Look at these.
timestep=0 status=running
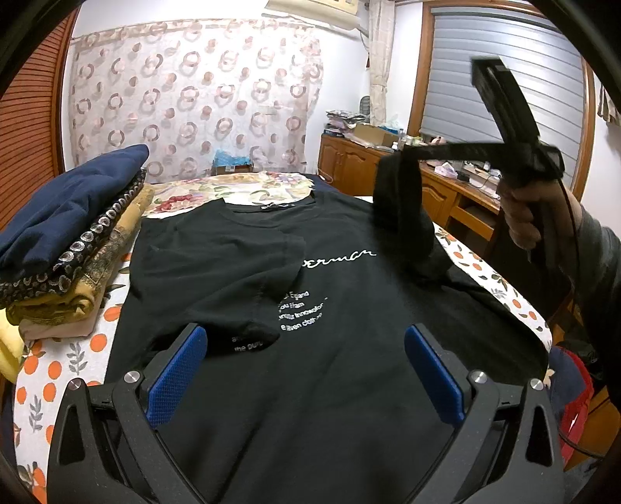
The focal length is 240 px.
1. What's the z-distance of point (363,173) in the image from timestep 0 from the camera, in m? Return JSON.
{"estimate_m": 1.78}
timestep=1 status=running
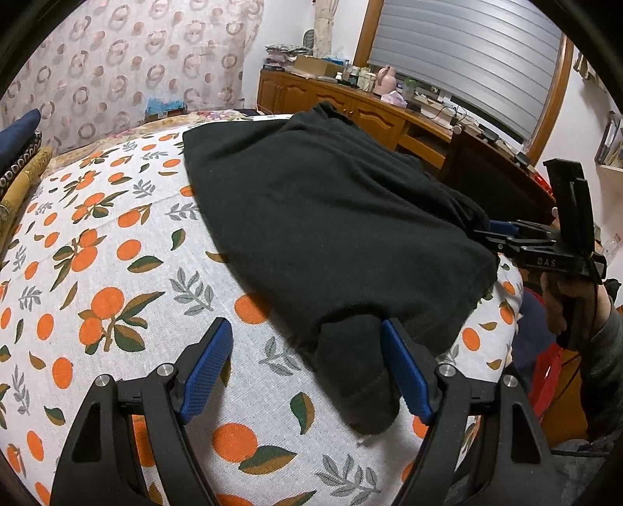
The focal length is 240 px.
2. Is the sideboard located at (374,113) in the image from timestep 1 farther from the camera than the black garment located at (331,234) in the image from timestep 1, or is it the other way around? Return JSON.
{"estimate": "sideboard"}
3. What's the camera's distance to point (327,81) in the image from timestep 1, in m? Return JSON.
{"estimate_m": 1.38}
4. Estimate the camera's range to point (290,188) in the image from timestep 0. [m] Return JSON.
{"estimate_m": 1.29}
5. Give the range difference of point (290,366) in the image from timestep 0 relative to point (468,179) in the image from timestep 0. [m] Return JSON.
{"estimate_m": -1.15}
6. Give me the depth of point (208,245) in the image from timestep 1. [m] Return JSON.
{"estimate_m": 0.16}
